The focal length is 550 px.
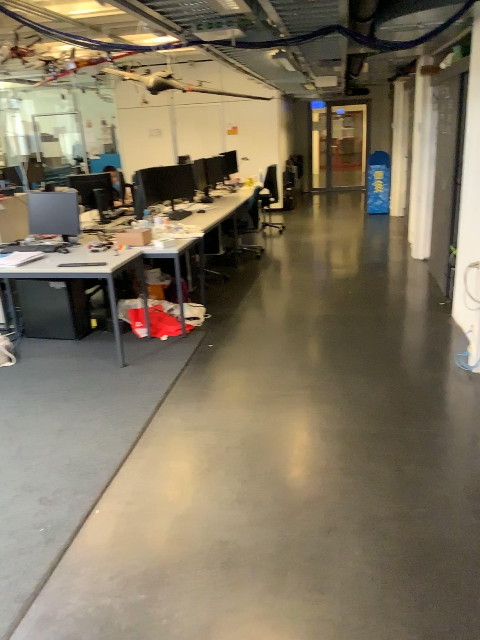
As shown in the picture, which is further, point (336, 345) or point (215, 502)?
point (336, 345)

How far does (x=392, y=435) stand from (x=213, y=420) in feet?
3.23

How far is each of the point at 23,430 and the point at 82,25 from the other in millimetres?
2861

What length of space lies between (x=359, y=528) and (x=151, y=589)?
0.85m

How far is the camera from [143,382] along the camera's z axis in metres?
3.65

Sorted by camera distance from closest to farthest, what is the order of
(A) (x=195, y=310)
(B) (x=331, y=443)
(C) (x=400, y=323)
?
(B) (x=331, y=443) → (C) (x=400, y=323) → (A) (x=195, y=310)

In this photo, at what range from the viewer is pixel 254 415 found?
3.15m

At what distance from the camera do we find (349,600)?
190 cm

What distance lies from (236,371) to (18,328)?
200 cm

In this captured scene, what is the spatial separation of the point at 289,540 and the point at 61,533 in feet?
3.11

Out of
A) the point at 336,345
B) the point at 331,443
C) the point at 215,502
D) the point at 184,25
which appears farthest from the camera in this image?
the point at 336,345

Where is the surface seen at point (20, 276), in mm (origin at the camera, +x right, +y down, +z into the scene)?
(-1581, -311, 3935)

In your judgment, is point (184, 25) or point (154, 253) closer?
point (184, 25)

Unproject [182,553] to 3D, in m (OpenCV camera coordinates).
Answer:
(-0.23, 0.92, 2.15)

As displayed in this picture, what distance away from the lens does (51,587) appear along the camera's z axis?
202 cm

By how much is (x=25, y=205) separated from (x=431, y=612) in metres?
4.06

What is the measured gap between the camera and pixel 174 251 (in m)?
4.30

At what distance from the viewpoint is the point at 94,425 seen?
3116mm

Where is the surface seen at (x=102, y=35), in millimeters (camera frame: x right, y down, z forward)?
(-1035, -2145, 4086)

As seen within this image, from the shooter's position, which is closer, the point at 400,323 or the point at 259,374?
the point at 259,374

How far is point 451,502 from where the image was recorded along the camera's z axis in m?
2.33

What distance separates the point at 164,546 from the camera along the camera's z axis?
220 centimetres

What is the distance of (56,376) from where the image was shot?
3.78 meters
